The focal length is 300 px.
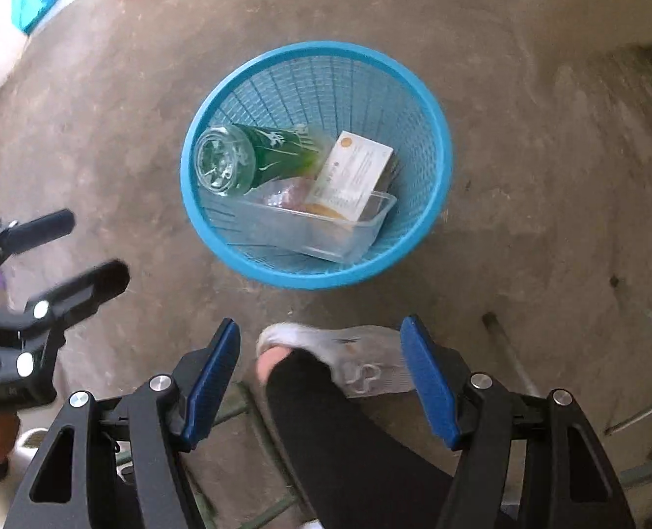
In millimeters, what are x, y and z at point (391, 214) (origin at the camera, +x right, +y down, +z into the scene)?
(72, -55, 328)

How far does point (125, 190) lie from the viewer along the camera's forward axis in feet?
1.58

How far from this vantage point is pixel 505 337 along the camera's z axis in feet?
1.20

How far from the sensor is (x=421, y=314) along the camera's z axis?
16.97 inches

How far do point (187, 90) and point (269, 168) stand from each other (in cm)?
40.7

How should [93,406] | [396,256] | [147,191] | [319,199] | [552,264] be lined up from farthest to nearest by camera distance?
[147,191]
[552,264]
[319,199]
[396,256]
[93,406]

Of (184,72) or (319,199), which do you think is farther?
(184,72)

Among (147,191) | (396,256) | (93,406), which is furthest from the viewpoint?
(147,191)

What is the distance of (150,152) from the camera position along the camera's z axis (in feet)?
1.58

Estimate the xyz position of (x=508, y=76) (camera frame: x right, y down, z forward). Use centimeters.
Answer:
(36.8, -36.7, 43.6)

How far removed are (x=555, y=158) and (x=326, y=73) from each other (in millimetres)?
455

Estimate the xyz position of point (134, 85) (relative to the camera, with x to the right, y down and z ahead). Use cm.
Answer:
(-43.2, -39.9, 49.5)

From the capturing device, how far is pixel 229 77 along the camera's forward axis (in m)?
0.25

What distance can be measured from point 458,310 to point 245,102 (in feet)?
1.32

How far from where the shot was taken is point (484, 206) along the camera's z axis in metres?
0.43

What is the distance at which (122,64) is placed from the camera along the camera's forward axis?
502 mm

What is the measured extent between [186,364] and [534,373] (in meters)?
0.54

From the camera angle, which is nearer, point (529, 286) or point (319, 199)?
point (319, 199)

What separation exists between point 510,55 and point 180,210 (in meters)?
0.73

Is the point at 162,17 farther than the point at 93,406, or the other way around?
the point at 162,17

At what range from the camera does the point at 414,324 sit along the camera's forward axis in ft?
0.38

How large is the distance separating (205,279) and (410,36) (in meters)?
0.59

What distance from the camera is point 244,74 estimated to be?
255 mm
